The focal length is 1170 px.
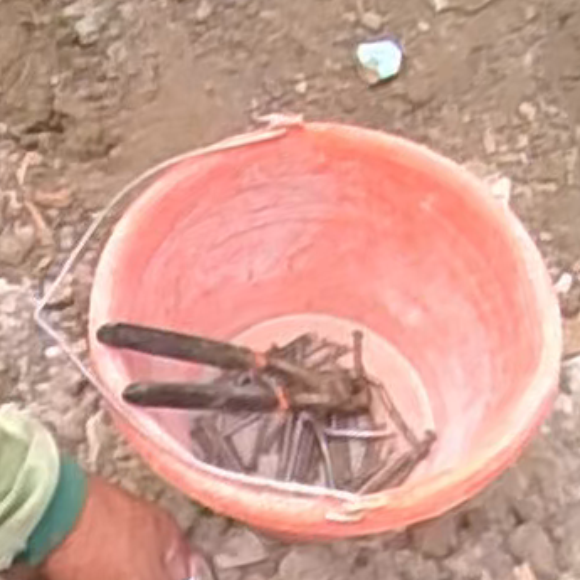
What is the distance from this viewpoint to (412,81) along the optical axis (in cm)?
83.9

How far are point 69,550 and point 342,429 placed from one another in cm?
24.4

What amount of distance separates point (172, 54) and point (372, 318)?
9.63 inches

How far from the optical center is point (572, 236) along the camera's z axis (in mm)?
823

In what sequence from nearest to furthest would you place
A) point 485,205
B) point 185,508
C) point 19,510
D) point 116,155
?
1. point 19,510
2. point 485,205
3. point 185,508
4. point 116,155

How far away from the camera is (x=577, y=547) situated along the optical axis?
721 mm

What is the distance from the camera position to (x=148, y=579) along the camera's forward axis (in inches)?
22.01

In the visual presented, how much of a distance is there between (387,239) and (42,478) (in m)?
0.291

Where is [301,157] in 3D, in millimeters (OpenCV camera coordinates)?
(7, -79, 693)

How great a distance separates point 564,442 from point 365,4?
13.48 inches

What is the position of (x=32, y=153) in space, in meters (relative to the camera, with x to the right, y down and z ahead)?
(-0.190, -0.101, 0.846)

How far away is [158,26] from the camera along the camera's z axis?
842 millimetres

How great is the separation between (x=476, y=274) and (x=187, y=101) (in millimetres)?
266

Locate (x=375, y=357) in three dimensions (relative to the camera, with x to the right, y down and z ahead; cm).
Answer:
(5.5, 4.3, 77.9)

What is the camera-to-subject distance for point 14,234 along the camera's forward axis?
2.667ft

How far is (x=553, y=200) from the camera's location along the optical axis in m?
0.833

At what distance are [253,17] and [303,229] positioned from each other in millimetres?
199

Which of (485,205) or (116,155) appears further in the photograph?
(116,155)

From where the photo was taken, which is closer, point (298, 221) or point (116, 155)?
point (298, 221)

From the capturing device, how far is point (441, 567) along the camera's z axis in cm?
70.9

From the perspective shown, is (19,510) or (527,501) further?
(527,501)

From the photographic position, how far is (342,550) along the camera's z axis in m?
0.716

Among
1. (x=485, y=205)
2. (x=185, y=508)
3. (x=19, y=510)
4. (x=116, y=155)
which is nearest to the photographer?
(x=19, y=510)
